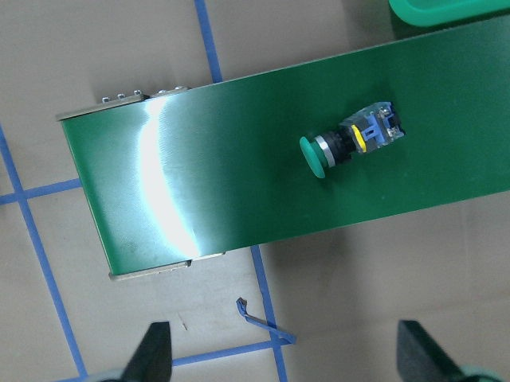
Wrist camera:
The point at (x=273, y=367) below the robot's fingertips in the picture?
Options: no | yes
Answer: yes
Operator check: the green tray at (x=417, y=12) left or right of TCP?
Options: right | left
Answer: right
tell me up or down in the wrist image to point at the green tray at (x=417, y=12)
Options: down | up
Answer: up
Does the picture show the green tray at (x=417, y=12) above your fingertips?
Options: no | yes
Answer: yes
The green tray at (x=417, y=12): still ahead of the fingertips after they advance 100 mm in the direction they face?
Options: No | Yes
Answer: Yes
